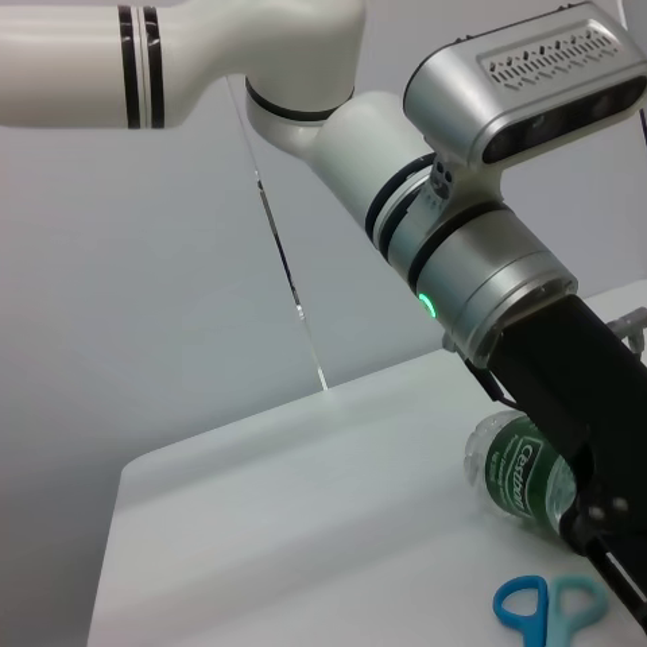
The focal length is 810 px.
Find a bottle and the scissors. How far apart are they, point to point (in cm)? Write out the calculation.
Bottle: at (518, 475), depth ≈ 44.3 cm
Scissors: at (547, 627), depth ≈ 37.8 cm
Gap in the image plane ≈ 5.8 cm
Depth gap = 44.3 - 37.8 = 6.5 cm
Total distance = sqrt(gap in the image plane^2 + depth gap^2) = sqrt(5.8^2 + 6.5^2) = 8.7 cm
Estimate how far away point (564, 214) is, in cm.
86.4
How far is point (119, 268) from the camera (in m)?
0.78
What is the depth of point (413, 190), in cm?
36.5
